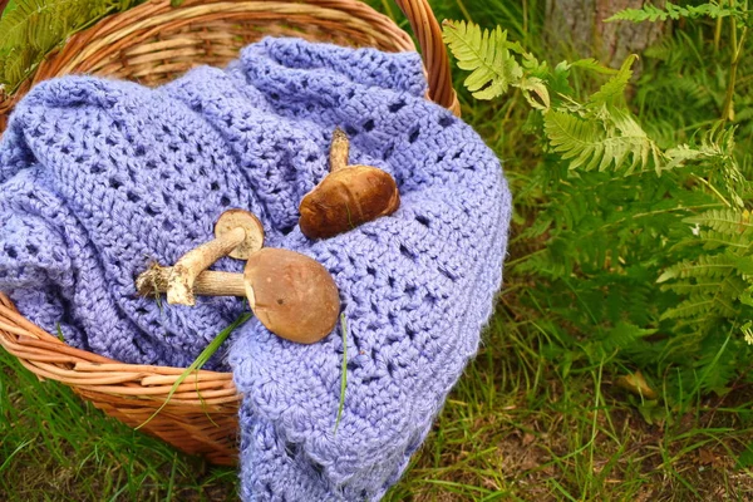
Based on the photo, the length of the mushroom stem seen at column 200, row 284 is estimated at 8.2 centimeters.
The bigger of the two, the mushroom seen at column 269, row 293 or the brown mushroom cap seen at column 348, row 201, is the mushroom.
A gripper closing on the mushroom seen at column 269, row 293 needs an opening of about 5.3 centimeters.
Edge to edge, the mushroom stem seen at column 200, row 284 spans 1.6 centimeters.
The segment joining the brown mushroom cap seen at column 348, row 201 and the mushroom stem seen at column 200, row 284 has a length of 13.0 centimeters.
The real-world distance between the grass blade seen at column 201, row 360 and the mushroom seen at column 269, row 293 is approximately 7.7 centimeters.
